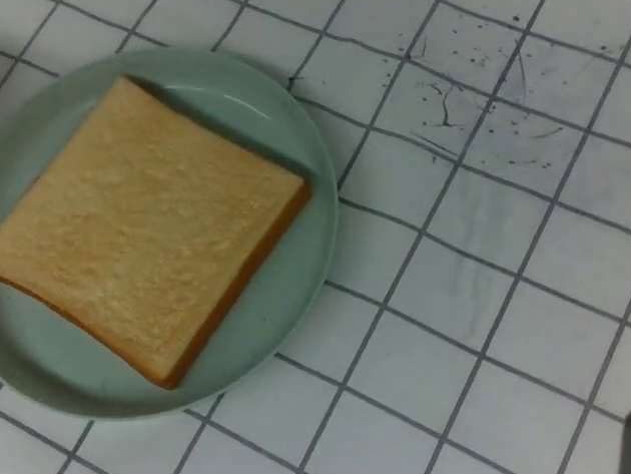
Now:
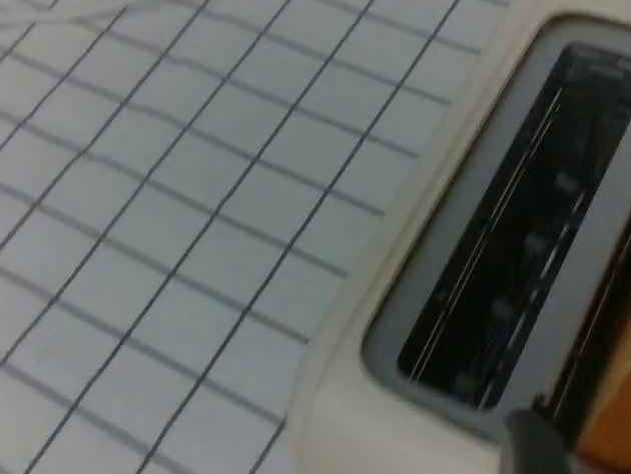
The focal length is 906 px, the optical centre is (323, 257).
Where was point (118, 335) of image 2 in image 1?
out of view
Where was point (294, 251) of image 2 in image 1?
out of view
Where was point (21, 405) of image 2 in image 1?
out of view
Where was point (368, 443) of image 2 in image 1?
out of view
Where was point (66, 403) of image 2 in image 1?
out of view
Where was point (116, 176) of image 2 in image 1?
out of view
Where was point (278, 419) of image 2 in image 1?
out of view
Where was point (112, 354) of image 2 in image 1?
out of view
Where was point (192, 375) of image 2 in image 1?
out of view
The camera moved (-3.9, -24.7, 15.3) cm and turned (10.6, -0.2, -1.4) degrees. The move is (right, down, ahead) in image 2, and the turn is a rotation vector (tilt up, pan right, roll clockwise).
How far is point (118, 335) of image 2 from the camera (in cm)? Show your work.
Match in image 1: out of view, so can't triangulate
Depth ≈ 47.0 cm
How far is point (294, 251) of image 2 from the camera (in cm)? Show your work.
Match in image 1: out of view, so can't triangulate
Depth ≈ 48.2 cm
